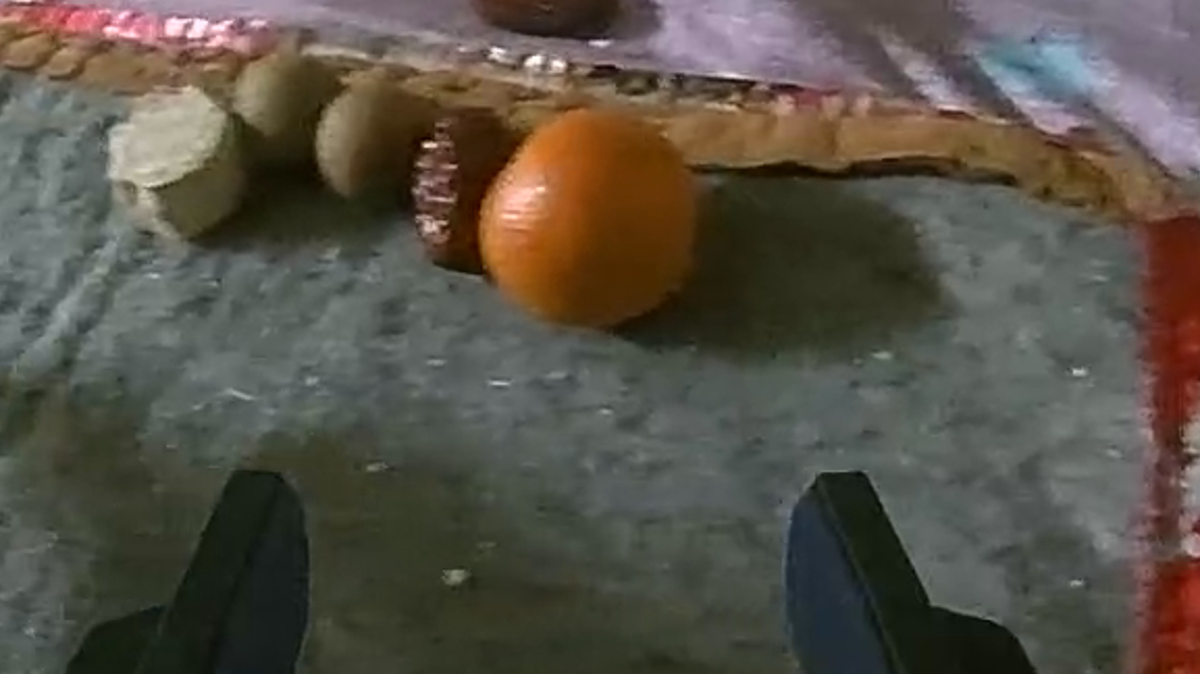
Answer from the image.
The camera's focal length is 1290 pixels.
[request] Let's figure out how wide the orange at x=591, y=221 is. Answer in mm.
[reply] around 33 millimeters
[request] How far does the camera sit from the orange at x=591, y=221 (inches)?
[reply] around 7.6 inches
